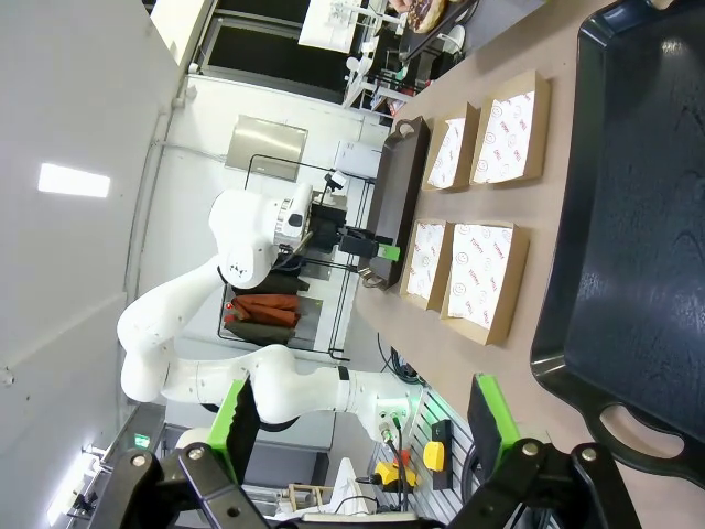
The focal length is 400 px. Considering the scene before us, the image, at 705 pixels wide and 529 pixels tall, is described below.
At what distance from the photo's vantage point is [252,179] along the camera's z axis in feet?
13.750

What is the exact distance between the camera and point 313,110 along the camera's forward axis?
4273 millimetres

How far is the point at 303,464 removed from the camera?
15.389 ft

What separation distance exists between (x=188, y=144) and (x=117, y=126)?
1296 millimetres

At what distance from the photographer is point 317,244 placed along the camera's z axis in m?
0.698

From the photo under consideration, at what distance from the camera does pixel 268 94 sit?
4.143 m

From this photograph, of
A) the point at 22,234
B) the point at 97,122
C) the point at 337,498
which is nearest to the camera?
the point at 337,498

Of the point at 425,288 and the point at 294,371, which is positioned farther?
the point at 294,371

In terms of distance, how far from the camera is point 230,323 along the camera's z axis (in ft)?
12.943

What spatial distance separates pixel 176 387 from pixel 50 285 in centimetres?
223.2

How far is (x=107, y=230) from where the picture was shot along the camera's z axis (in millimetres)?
3037

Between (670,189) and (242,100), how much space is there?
4.533 m

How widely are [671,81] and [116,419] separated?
498.3 centimetres

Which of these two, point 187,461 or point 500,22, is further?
point 500,22

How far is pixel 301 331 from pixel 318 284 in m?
0.556

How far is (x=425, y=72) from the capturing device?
316.4 centimetres

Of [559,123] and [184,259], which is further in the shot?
[184,259]

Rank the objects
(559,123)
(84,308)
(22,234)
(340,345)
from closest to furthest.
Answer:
1. (559,123)
2. (22,234)
3. (84,308)
4. (340,345)

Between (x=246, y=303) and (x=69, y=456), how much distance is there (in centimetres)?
235.5

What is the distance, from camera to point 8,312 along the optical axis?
5.745ft

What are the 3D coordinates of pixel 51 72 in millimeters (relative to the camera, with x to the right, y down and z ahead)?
(-1760, -1174, 1621)

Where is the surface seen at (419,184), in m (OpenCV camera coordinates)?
(0.137, -0.187, 0.816)

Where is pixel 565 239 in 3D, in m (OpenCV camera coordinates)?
(0.201, -0.033, 0.342)
